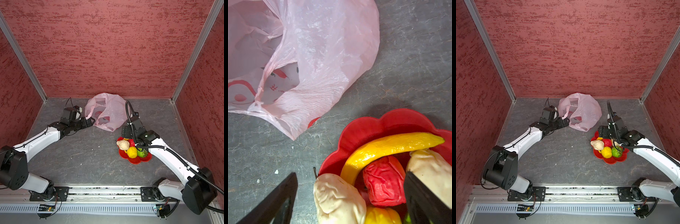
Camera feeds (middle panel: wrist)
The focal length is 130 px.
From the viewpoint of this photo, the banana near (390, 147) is 7.7 inches away.
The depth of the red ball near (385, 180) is 7.0 inches.
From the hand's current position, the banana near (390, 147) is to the right.
